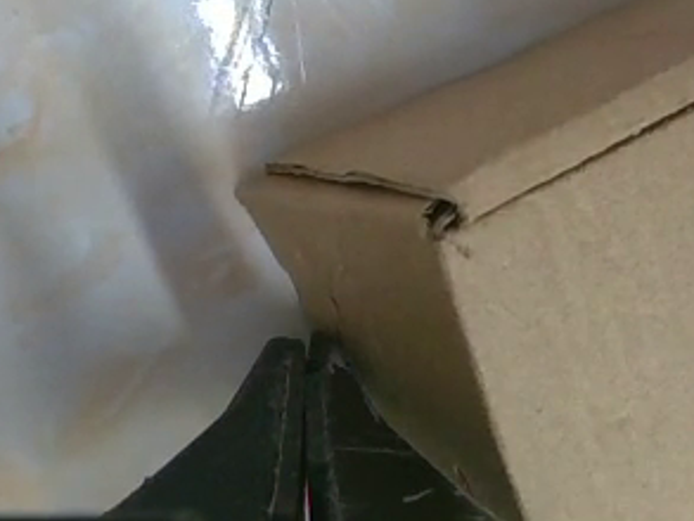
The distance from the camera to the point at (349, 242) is 4.8 inches.
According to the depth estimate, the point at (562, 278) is 4.3 inches from the camera.
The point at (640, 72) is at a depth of 4.6 inches.
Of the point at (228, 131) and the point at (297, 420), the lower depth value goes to the point at (297, 420).
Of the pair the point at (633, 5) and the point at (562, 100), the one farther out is the point at (633, 5).
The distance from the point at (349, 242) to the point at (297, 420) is 1.0 inches.
